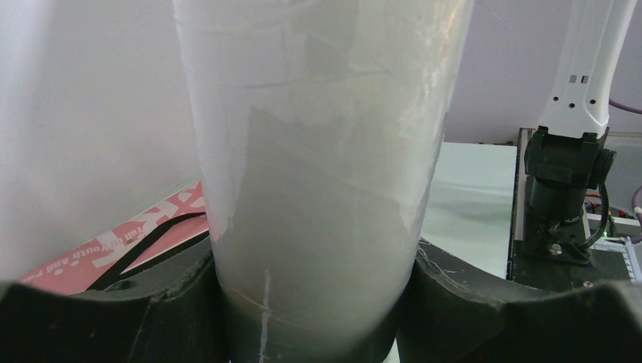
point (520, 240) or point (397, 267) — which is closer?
point (397, 267)

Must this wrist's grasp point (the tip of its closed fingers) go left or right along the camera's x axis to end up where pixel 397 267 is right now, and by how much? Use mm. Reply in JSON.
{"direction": "right", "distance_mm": 22}

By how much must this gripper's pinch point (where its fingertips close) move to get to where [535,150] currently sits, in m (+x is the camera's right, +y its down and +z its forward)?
(0.272, -0.058, 0.261)

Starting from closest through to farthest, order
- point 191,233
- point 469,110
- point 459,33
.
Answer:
point 459,33, point 191,233, point 469,110

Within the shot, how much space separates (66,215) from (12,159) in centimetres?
12.9

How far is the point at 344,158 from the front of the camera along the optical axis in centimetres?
6.2

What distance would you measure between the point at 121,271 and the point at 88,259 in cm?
8.2

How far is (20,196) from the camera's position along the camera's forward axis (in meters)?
0.556

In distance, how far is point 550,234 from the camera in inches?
17.35

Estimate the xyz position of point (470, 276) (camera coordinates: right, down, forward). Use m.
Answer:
(0.036, 0.023, 0.079)

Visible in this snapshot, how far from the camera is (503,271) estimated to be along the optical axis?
42.3 centimetres

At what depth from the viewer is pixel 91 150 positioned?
25.41 inches

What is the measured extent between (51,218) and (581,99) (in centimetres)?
84.2

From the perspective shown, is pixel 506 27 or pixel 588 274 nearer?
pixel 588 274

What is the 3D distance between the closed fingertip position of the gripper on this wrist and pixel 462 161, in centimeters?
59.6

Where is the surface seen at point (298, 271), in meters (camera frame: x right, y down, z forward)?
(-0.006, 0.020, 0.074)

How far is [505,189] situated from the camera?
1.859ft

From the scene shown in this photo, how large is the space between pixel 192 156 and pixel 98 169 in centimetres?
23.4

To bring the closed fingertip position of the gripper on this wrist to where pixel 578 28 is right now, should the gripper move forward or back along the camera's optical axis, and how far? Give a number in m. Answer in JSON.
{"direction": "forward", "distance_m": 0.188}

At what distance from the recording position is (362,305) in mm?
82

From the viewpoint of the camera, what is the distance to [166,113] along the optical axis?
2.553 feet

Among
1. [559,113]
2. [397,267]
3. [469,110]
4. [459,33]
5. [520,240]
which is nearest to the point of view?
[459,33]

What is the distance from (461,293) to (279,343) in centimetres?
4.9

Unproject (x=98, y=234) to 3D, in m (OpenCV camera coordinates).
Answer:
(-0.468, 0.109, 0.669)

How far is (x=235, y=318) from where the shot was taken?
9.3cm

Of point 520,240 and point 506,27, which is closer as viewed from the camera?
point 520,240

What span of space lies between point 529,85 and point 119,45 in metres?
0.860
